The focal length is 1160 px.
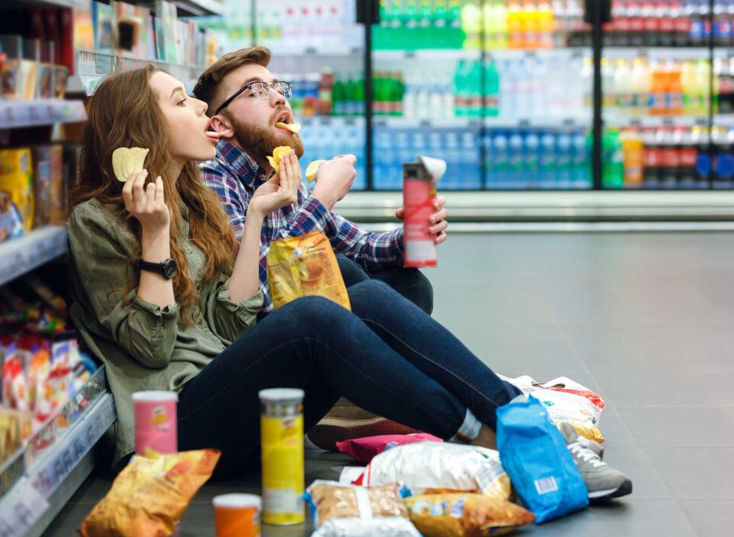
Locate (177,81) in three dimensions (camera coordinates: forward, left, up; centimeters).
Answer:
(267, 44, 43)

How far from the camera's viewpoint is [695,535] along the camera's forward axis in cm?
235

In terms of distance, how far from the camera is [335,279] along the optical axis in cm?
260

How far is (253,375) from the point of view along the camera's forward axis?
2376mm

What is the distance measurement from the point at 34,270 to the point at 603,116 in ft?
22.1

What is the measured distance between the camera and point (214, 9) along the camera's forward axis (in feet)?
18.5

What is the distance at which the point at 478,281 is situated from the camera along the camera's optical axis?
229 inches

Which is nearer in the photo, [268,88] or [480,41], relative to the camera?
[268,88]

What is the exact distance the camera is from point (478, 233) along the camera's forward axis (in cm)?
778

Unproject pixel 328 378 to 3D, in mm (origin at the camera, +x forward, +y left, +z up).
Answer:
(2412, 81, -228)

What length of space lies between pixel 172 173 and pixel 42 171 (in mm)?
388

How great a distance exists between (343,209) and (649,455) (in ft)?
17.3

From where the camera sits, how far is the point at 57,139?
2394 millimetres

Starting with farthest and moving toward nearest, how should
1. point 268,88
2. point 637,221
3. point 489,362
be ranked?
1. point 637,221
2. point 489,362
3. point 268,88

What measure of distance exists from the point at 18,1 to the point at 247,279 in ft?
2.55

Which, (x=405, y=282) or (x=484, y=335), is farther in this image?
(x=484, y=335)

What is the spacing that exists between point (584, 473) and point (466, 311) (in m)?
2.52

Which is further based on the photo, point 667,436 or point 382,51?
point 382,51

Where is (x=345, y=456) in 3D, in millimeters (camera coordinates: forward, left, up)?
(2902, 53, -473)

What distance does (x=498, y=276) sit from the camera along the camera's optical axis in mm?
5988

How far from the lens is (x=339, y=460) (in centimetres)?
287

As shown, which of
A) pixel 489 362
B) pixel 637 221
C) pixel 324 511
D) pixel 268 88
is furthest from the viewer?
pixel 637 221

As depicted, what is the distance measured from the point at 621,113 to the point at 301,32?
2434 millimetres
